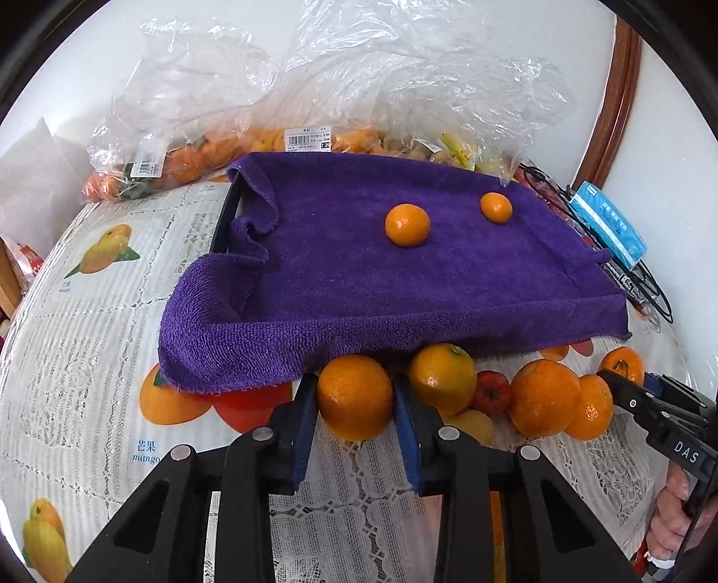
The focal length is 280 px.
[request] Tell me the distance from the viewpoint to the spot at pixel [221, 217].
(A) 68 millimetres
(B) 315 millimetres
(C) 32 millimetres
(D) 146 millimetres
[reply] D
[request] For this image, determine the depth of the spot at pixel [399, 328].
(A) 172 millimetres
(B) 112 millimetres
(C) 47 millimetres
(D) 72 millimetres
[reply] B
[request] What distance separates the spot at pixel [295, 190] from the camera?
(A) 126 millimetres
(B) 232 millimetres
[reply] B
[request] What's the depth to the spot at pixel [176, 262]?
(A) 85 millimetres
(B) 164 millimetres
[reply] B
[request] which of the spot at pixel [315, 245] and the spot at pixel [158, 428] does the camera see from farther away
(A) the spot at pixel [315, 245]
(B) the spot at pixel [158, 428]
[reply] A
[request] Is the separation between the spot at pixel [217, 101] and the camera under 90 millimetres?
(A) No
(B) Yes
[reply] A
